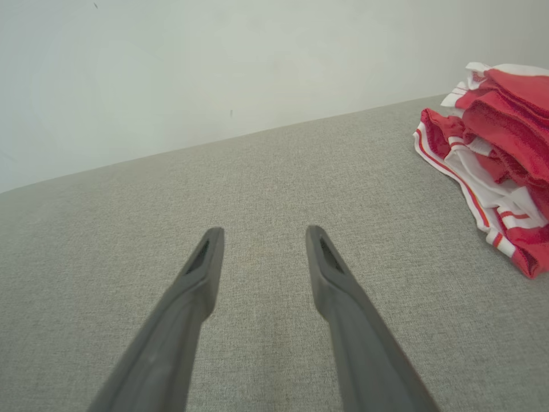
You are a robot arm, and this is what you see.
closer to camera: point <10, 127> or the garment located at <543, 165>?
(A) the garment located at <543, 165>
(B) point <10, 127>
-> (A) the garment located at <543, 165>
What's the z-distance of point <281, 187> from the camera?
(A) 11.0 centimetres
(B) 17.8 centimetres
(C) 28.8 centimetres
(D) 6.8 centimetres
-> (C) 28.8 centimetres
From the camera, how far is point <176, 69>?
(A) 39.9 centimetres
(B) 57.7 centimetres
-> (B) 57.7 centimetres
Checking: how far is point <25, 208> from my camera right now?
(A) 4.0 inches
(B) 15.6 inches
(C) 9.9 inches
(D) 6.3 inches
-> (B) 15.6 inches
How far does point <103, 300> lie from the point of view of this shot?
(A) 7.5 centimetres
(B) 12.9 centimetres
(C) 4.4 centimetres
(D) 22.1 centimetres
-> (D) 22.1 centimetres
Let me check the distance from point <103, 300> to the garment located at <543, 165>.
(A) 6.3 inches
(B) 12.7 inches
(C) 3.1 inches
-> (B) 12.7 inches
